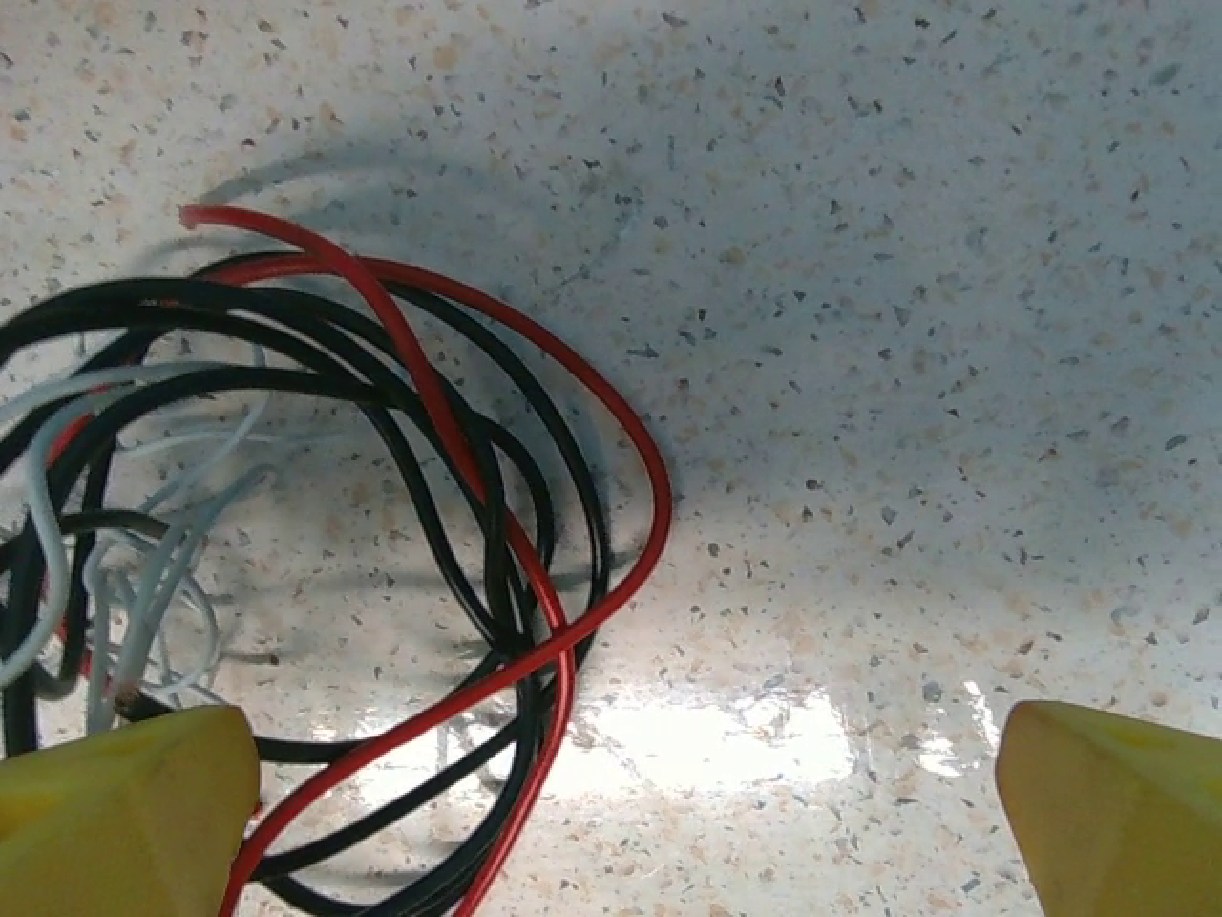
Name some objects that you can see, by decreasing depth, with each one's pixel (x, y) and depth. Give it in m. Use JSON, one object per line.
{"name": "red wire", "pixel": [367, 276], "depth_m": 0.124}
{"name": "black wire", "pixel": [342, 354], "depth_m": 0.121}

